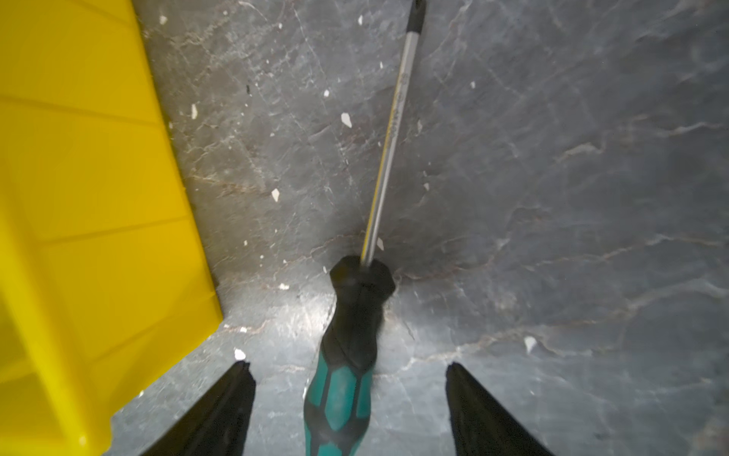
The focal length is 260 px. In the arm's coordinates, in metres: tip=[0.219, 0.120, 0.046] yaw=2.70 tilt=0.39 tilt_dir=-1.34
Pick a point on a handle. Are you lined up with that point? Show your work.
Handle: at (342, 394)
Spot straight below the gripper: (366, 347)
Gap right in the image ~ -0.009 m
Gap up in the image ~ -0.019 m
Image right, in the arm's axes = (cos(yaw), sin(yaw)) = (cos(2.70), sin(2.70)) = (-0.904, 0.427)
Image up, in the arm's axes = (-sin(yaw), cos(yaw)) = (-0.427, -0.904)
Move = gap right * image right + gap up * image up = -0.009 * (-0.904, 0.427) + (-0.019) * (-0.427, -0.904) = (0.016, 0.013) m
New position = tip + move = (0.219, 0.120) + (0.016, 0.013) = (0.235, 0.133) m
Distance to move = sqrt(0.016**2 + 0.013**2) = 0.021 m
Lined up (within 0.02 m)? 0.021 >= 0.02, so no
